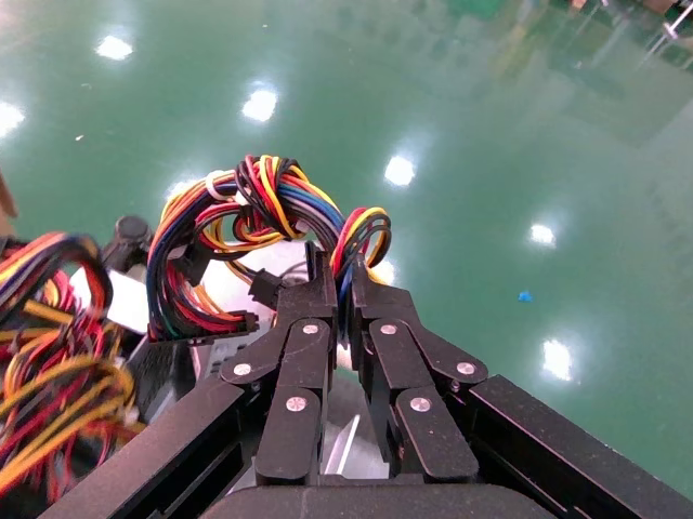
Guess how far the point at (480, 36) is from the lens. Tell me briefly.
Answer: The camera is 12.6 ft from the point at (480, 36).
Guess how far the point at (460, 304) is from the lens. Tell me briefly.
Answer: The camera is 6.0 ft from the point at (460, 304).
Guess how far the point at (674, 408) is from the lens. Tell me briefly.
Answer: The camera is 6.3 ft from the point at (674, 408).
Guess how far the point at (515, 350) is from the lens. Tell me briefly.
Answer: The camera is 5.8 ft from the point at (515, 350).
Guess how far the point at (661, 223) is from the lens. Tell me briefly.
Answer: The camera is 9.5 ft from the point at (661, 223).
